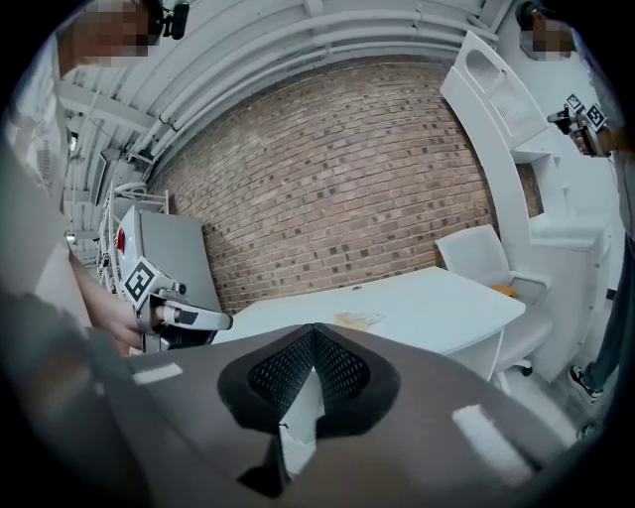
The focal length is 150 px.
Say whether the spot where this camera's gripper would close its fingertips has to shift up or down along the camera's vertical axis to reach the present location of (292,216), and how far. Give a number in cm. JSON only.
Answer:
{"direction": "up", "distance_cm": 27.8}

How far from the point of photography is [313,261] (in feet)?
3.05

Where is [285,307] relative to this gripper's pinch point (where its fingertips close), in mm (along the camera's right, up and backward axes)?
(-165, -255, -688)

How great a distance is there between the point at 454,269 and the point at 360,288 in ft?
1.76

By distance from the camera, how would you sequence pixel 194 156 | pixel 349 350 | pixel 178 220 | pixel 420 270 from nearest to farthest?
pixel 349 350 → pixel 420 270 → pixel 178 220 → pixel 194 156

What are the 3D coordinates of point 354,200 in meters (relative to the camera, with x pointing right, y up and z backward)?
(0.228, 0.302, -0.842)

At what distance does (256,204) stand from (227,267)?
0.55 metres

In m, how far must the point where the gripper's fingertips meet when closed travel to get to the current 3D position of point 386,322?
0.42

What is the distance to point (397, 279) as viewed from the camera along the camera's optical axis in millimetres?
739

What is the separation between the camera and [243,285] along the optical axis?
41.84 inches

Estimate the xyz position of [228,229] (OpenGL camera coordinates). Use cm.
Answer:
(-67.3, 17.1, -104.9)

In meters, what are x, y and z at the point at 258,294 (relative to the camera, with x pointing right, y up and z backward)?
(-0.425, -0.313, -1.040)

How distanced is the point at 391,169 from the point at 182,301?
107.1 centimetres

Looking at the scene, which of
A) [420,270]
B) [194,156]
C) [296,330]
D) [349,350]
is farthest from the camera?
[194,156]

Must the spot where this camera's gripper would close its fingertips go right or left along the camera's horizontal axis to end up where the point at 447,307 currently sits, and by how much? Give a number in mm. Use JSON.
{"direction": "right", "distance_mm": 415}

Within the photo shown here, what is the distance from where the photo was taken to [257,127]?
928 mm

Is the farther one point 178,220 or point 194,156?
point 194,156

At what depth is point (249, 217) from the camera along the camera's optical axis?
3.280 feet

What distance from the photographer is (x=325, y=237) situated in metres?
0.90

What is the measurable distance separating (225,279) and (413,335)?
4.132 ft

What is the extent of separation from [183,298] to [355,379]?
0.982 ft

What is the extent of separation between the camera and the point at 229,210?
1033 millimetres

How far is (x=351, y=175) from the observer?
83.0 centimetres

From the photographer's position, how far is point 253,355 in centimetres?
6.5

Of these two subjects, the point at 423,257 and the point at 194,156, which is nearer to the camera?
the point at 423,257

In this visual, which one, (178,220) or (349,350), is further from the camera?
(178,220)

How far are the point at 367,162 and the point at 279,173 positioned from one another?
57.4 cm
